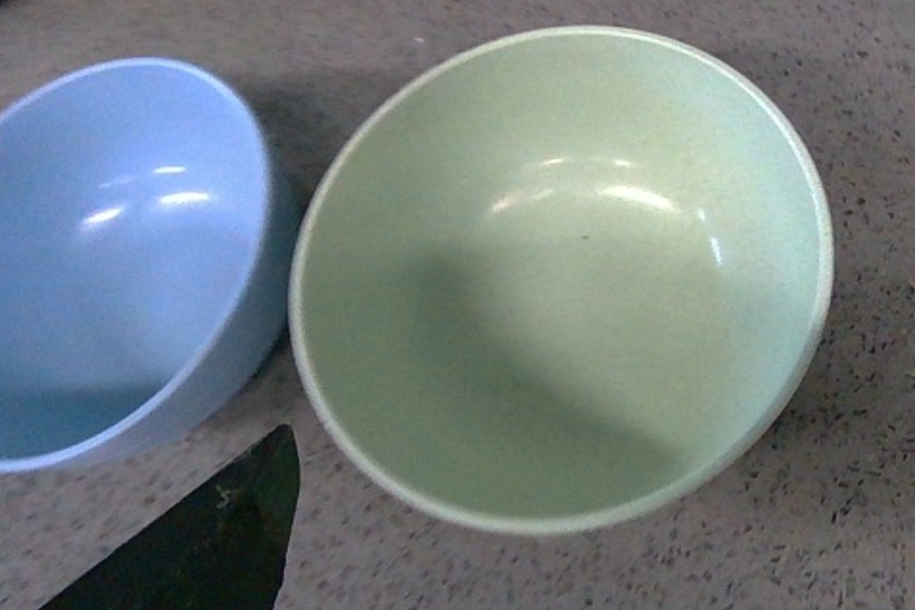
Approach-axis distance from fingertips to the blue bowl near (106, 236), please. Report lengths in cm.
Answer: 17.1 centimeters
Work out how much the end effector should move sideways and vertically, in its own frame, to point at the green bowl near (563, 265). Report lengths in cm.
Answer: 0.1 centimeters to the right, then 4.6 centimeters down
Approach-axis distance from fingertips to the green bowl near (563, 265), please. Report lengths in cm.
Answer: 13.1 centimeters
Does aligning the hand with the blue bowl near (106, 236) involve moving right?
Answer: No
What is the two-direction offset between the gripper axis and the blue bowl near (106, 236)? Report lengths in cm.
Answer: 16.4 centimeters to the left, then 5.7 centimeters down
